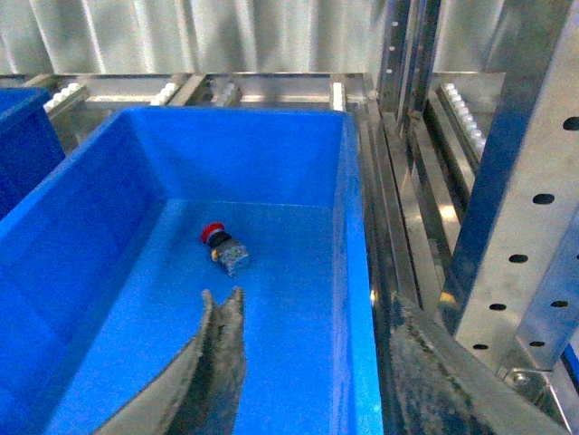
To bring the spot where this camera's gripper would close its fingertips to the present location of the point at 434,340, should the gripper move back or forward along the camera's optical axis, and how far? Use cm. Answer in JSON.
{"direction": "back", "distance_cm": 2.4}

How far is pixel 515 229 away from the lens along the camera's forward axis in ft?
0.761

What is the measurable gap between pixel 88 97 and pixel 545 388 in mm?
1239

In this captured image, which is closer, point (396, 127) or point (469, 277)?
point (469, 277)

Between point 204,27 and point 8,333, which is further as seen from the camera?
point 204,27

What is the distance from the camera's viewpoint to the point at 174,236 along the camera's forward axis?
1.837 ft

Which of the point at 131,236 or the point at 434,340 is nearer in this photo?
the point at 434,340

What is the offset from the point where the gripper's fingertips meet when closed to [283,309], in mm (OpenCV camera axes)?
(-16, 88, 355)

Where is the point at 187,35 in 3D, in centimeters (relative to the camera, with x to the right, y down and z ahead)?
(-29.2, -53.2, 102.3)

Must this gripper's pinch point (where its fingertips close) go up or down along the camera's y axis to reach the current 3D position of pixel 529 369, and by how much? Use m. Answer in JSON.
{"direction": "down", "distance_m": 0.112}

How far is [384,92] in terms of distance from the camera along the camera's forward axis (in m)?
0.883

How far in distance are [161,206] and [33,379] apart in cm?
31.4

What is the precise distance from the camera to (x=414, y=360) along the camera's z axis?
0.270ft

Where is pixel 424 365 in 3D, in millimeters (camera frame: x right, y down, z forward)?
(29, 31, 78)

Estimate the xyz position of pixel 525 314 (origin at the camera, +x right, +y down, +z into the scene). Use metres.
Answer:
(0.183, 0.071, 0.277)

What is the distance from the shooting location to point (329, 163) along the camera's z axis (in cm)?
55.3

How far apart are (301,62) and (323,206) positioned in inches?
24.40

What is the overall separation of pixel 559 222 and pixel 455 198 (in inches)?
18.02

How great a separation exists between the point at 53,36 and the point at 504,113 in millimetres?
1256

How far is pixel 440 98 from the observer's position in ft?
3.101

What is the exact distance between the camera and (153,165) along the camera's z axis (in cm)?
58.4

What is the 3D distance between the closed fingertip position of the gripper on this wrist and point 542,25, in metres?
0.193

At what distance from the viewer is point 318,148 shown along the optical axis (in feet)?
1.768

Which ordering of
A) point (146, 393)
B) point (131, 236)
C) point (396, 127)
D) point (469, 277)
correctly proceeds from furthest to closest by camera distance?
1. point (396, 127)
2. point (131, 236)
3. point (469, 277)
4. point (146, 393)

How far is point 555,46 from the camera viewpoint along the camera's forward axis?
0.570ft

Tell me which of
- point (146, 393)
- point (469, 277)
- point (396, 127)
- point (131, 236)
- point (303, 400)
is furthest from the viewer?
point (396, 127)

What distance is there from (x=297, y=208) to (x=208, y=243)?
0.168 m
